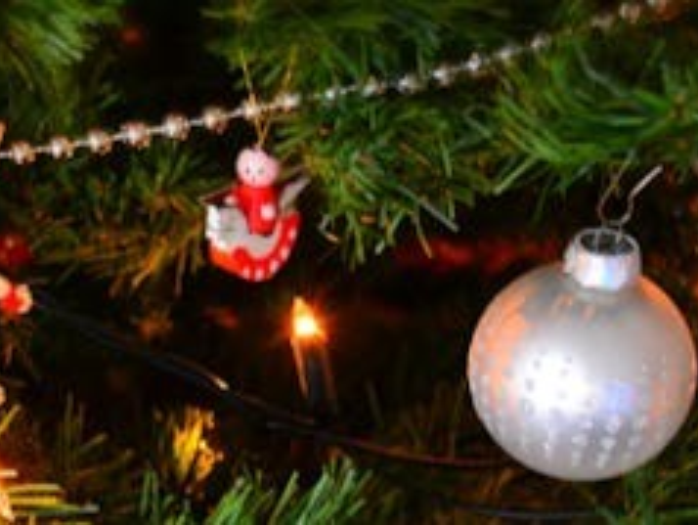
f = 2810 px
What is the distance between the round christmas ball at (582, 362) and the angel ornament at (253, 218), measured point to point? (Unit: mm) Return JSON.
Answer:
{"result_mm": 96}
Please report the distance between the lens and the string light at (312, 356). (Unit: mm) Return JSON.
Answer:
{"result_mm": 861}
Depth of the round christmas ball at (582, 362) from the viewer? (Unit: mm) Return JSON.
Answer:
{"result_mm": 717}
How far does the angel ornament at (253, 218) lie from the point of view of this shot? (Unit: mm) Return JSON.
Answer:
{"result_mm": 754}
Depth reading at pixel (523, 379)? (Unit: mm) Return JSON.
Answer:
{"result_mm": 727}
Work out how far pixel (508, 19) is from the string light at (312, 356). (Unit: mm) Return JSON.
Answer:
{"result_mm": 173}
